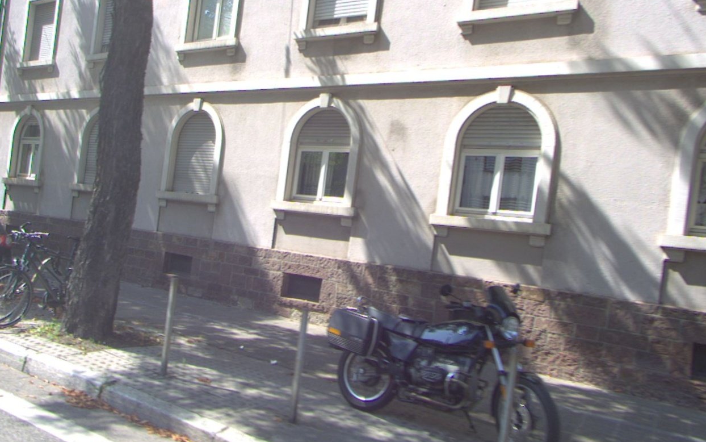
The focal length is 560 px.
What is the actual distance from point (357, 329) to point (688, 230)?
471 cm

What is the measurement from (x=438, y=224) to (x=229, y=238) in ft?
13.6

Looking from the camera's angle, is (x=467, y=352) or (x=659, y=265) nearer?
(x=467, y=352)

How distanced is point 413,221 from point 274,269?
2720 mm

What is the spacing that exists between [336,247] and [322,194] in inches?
39.8

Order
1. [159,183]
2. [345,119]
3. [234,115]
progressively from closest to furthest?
1. [345,119]
2. [234,115]
3. [159,183]

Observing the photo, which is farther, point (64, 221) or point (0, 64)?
point (0, 64)

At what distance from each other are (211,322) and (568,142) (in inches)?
221

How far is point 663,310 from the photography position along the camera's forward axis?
7.20 meters

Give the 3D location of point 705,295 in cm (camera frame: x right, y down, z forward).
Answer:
(423, 87, 710)

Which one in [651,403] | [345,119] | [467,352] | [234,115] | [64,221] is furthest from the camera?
[64,221]

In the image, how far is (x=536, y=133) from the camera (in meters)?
8.30

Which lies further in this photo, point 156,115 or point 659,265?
point 156,115

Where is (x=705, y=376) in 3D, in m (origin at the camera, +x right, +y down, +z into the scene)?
(4.23, 1.81, 7.07)

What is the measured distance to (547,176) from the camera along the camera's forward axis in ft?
26.2

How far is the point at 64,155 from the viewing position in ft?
43.9

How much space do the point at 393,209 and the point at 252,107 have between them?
141 inches

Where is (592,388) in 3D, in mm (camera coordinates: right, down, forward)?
(2978, 2018, 7198)

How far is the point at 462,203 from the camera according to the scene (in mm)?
9088

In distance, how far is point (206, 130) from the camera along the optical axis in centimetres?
1133

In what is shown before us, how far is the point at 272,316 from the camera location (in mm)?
9598

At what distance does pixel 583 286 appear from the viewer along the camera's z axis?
770 centimetres

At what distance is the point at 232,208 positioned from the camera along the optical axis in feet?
34.9
